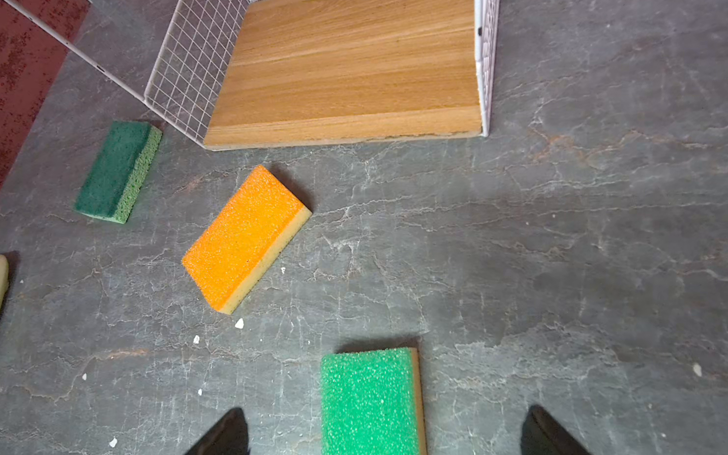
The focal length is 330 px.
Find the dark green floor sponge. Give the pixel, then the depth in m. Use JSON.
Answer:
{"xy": [117, 170], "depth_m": 0.404}

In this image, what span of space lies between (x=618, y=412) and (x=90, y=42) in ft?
2.691

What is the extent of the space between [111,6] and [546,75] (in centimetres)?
70.3

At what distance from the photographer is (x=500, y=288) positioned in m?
0.230

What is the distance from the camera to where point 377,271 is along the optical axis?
0.878 feet

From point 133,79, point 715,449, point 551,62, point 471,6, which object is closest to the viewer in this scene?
point 715,449

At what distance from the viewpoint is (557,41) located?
27.4 centimetres

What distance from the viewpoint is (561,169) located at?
0.787 ft

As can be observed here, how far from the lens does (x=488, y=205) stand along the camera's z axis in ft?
0.826

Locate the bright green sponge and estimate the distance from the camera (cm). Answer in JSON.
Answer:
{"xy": [373, 444], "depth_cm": 21.0}

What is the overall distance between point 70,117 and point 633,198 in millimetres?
709

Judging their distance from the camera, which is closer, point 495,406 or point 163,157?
point 495,406

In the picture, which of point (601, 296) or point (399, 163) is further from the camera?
point (399, 163)

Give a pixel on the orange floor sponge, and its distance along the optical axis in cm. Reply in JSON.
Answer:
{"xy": [245, 239], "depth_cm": 30.1}

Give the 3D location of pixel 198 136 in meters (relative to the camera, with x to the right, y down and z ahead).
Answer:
(-0.187, -0.096, 0.391)

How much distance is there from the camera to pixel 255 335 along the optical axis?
0.952 feet

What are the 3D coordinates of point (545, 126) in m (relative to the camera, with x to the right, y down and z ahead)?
(0.142, -0.074, 0.255)

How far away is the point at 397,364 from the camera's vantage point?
22.0 centimetres

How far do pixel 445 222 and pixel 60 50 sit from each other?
78.3 cm

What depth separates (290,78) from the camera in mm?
356
